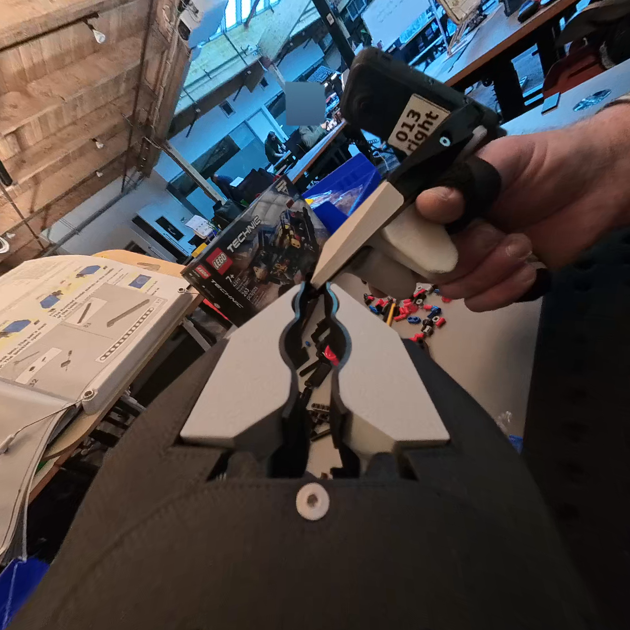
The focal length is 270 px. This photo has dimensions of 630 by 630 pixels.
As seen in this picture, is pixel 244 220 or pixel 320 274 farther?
pixel 244 220

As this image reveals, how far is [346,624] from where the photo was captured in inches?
1.46

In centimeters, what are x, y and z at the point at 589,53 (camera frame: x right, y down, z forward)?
(133.7, -127.5, 130.7)

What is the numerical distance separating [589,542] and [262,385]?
0.548ft

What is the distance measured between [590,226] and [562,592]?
199 mm

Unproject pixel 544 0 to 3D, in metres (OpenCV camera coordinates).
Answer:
(0.852, -1.170, 0.997)

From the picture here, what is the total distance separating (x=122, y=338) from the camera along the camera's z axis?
15.25 inches

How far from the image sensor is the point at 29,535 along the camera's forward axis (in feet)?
4.17

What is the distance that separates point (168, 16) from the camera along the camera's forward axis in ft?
12.27

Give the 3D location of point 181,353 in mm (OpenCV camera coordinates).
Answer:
(-708, 203, 1429)

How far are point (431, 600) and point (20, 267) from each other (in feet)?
2.63

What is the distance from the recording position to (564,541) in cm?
12.6

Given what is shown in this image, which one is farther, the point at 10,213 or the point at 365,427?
the point at 10,213

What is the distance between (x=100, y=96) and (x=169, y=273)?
5948 millimetres

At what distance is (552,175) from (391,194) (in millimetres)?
96

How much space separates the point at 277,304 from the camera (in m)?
0.11

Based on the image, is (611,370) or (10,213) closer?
(611,370)

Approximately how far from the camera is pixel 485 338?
0.24 metres

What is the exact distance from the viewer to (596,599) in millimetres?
111

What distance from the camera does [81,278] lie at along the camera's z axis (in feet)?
1.52

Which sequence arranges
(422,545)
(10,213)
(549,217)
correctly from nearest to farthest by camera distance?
(422,545) < (549,217) < (10,213)

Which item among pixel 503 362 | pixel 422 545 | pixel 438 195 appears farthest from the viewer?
pixel 503 362

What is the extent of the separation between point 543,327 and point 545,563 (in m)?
0.21
